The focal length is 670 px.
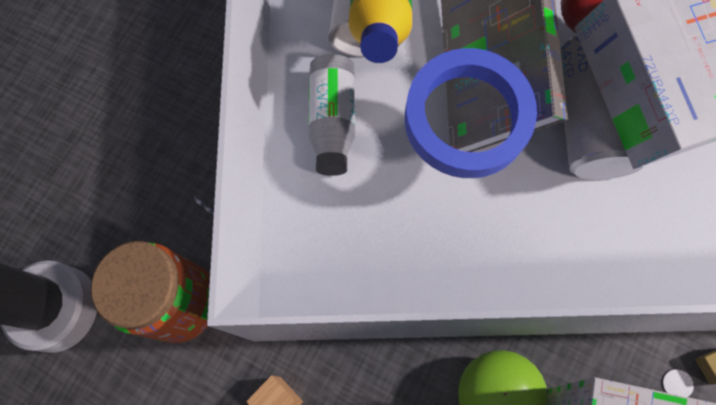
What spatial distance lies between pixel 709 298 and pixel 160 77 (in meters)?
0.579

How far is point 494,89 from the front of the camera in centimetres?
59.5

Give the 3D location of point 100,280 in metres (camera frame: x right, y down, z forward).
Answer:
(-0.211, 0.064, 0.548)

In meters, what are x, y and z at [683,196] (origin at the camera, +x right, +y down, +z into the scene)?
(0.293, -0.006, 0.600)

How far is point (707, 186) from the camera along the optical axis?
59.9 centimetres

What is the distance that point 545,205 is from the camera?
0.615m

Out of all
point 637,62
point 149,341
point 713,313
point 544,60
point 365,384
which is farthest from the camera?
point 149,341

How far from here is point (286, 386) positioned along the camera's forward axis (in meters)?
0.592

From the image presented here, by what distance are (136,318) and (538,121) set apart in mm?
368

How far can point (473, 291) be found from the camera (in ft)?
1.974

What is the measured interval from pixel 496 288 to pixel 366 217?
0.138 metres

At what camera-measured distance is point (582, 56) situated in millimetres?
588

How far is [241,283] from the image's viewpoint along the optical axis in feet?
1.898

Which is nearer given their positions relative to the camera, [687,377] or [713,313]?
[713,313]

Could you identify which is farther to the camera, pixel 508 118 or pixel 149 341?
pixel 149 341

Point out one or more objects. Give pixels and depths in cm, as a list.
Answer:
- bottle (380,27): 52.3 cm
- coin (678,383): 55.6 cm
- jar (151,292): 53.8 cm

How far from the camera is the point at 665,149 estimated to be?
19.90 inches

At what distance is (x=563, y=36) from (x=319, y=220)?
30.4cm
